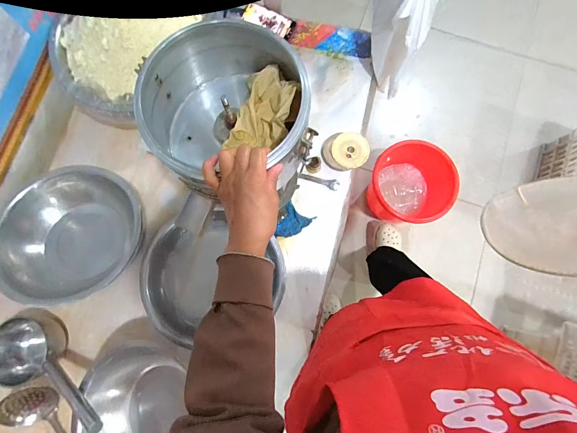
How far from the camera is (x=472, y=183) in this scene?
4.457 ft

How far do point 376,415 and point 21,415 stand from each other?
2.841ft

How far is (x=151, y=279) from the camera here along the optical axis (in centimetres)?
73.1

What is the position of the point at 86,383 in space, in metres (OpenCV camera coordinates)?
(-0.409, 0.338, 0.641)

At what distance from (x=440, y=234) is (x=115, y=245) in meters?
1.154

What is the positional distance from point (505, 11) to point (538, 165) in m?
1.085

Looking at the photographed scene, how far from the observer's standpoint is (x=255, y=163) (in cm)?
39.8

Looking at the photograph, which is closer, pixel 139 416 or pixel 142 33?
pixel 139 416

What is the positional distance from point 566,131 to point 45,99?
1909mm

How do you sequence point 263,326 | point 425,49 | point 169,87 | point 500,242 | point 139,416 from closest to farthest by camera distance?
point 263,326
point 500,242
point 169,87
point 139,416
point 425,49

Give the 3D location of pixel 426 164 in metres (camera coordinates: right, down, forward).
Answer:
(0.507, -0.192, 1.161)

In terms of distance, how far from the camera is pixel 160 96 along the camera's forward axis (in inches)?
20.15

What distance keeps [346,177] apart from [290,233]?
0.694 ft

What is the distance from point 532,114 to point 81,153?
1760 mm

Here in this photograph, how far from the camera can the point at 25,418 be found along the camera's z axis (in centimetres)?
70.9

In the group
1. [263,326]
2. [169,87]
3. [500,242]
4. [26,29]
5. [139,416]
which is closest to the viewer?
[263,326]

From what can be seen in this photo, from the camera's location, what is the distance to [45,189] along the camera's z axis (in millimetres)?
705

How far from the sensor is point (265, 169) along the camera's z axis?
1.342 ft

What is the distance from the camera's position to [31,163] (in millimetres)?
846

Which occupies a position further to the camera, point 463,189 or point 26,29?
point 463,189

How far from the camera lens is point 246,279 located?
386 millimetres

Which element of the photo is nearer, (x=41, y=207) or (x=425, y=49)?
(x=41, y=207)

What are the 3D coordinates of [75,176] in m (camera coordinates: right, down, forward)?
(-0.485, -0.090, 0.719)
